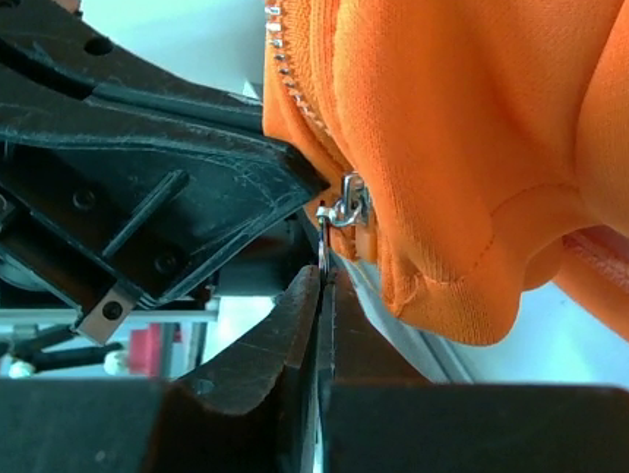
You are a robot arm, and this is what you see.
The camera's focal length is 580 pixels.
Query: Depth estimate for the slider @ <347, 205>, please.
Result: 125 mm
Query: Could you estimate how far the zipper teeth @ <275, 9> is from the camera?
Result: 98 mm
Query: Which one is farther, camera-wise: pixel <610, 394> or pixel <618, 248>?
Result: pixel <618, 248>
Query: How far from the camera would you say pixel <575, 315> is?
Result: 175 mm
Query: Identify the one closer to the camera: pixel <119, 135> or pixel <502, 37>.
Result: pixel <502, 37>
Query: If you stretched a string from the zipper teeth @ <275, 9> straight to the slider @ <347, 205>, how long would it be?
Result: 45 mm
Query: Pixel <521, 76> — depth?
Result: 91 mm
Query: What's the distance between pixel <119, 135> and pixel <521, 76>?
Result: 97 mm
